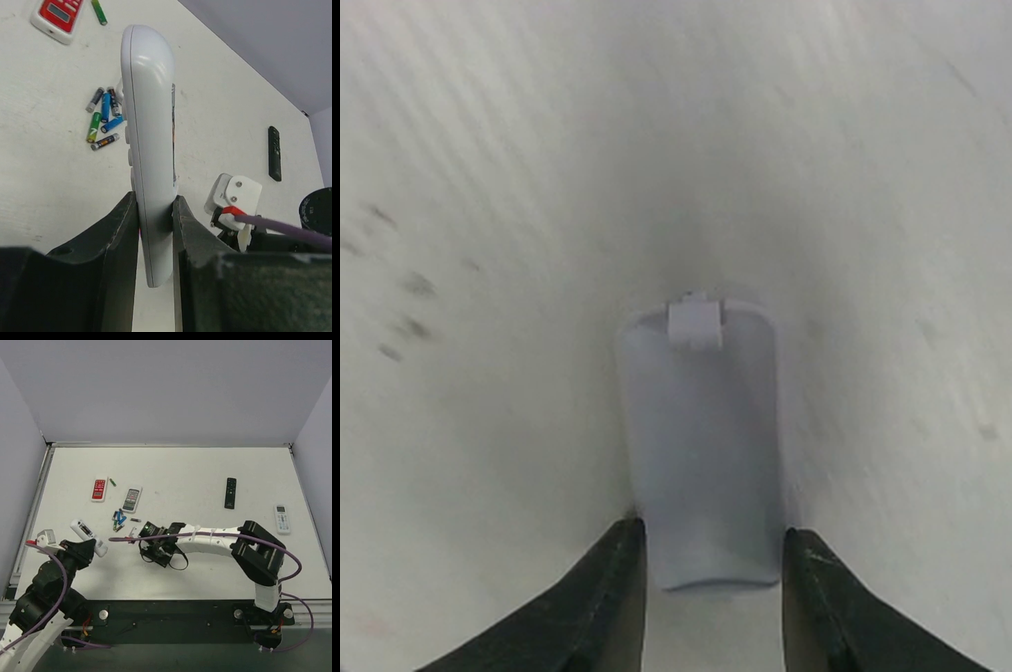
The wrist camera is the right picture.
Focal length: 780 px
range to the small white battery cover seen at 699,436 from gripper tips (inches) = 1
